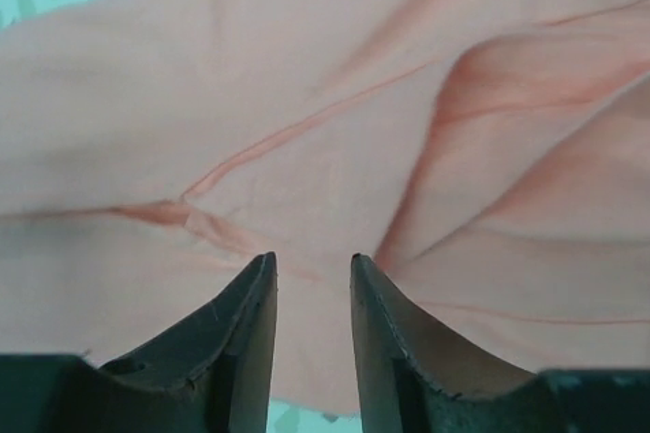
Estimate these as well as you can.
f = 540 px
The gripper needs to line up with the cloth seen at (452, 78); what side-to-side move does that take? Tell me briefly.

Just about 5.0 cm to the right.

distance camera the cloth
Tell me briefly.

About 19.4 cm.

